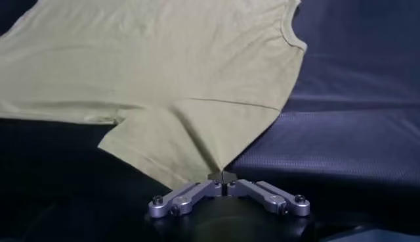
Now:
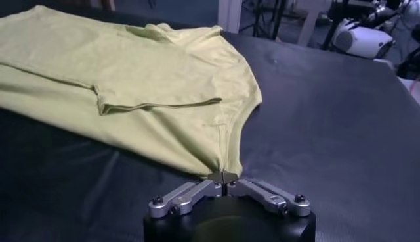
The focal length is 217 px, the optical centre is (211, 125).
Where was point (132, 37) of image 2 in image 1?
out of view
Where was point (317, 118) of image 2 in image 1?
[346, 13]
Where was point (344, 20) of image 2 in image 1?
out of view
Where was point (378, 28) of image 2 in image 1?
out of view
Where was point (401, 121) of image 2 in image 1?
out of view
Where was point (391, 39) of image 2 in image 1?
out of view
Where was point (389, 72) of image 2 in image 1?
out of view
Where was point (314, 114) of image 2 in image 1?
[342, 11]
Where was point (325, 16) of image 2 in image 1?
out of view
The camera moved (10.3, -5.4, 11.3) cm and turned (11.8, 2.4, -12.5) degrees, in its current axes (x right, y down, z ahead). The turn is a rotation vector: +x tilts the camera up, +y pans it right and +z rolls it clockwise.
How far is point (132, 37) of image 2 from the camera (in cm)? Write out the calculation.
Same point in image 1: out of view, so can't triangulate
Estimated depth: about 46.9 cm
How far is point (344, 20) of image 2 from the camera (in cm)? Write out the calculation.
Same point in image 1: out of view, so can't triangulate
Estimated depth: about 240.3 cm
